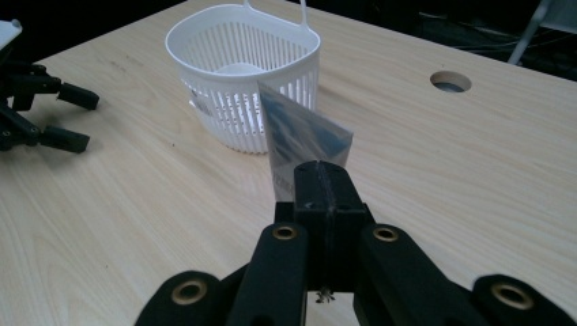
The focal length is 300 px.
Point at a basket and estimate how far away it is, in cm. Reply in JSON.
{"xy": [234, 48], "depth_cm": 36.6}
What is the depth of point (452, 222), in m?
0.252
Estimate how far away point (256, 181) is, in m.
0.295
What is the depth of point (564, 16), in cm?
124.6
